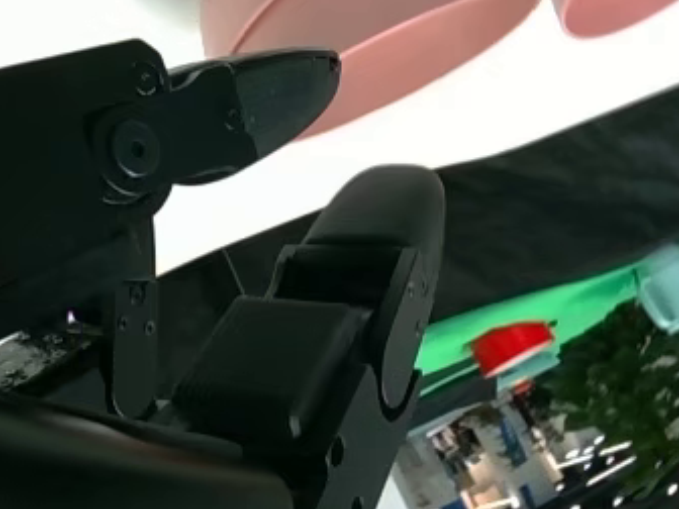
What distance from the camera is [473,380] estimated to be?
1.264 m

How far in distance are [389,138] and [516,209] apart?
409mm

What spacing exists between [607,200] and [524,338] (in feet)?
0.637

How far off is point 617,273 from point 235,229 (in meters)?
0.569

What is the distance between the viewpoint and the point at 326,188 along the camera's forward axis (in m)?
0.580

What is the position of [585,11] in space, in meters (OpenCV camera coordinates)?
(0.116, -0.115, 0.383)

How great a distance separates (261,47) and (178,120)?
159 mm

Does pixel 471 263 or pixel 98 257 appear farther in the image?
pixel 471 263

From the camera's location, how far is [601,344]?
395.6 centimetres

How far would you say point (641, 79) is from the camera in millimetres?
678

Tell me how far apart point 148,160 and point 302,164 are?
0.415m

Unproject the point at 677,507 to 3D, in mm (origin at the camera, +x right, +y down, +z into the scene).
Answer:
(2367, 1777, 5573)

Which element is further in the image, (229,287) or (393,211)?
(229,287)

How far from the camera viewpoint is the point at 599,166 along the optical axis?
3.132 ft

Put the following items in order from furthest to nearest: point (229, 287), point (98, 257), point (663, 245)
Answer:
1. point (663, 245)
2. point (229, 287)
3. point (98, 257)

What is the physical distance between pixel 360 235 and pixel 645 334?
405.6 centimetres

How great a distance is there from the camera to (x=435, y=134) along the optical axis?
1.890 feet

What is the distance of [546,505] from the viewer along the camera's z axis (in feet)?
20.343

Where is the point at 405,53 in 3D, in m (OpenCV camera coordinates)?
(0.028, -0.085, 0.342)

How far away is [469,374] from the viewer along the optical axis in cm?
121.7

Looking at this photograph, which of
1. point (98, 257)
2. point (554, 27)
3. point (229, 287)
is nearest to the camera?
point (98, 257)

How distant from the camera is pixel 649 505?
569.5cm
